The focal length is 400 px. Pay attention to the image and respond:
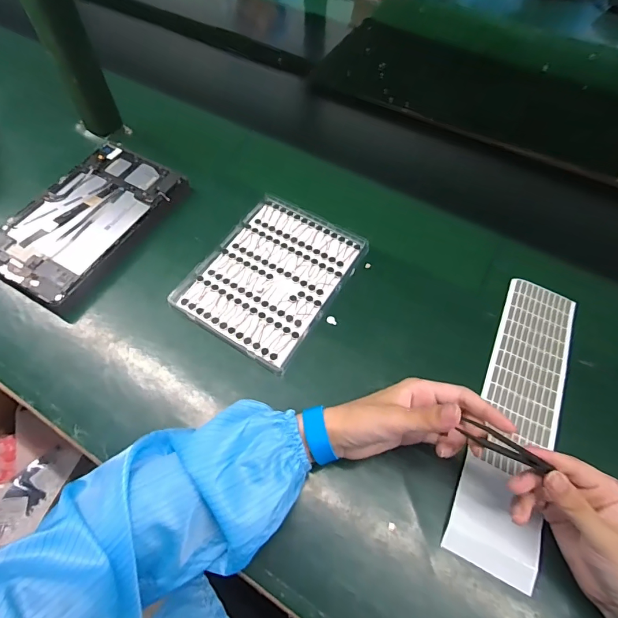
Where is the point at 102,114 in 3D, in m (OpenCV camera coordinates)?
(-0.314, -0.296, 0.585)

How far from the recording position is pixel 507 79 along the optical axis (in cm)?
78.5

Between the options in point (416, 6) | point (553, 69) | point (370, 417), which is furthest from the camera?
point (416, 6)

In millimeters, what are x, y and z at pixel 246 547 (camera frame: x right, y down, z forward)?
(-50, 188, 328)

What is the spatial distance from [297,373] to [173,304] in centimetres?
17.0

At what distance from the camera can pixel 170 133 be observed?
66.0 cm

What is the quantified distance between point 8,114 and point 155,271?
432mm

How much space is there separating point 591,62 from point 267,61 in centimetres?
61.4

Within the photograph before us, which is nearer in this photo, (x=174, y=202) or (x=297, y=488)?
(x=297, y=488)

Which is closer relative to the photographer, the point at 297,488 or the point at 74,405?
the point at 297,488

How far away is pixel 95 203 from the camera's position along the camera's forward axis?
1.728ft

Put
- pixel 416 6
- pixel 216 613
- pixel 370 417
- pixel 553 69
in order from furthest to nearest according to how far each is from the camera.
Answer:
pixel 416 6, pixel 553 69, pixel 216 613, pixel 370 417

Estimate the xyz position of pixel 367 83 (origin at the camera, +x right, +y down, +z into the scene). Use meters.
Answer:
(0.106, -0.408, 0.707)

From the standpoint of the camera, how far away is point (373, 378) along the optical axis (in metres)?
0.46

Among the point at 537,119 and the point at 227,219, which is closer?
the point at 227,219

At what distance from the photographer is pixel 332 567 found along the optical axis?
37.0cm

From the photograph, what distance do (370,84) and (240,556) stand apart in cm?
73.1

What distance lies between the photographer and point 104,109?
1.911 ft

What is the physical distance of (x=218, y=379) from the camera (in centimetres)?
45.0

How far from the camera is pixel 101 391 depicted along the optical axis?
43.8 centimetres

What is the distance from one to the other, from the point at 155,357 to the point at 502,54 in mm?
848

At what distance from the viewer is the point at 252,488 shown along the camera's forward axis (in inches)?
13.30

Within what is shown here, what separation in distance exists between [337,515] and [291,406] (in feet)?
0.36
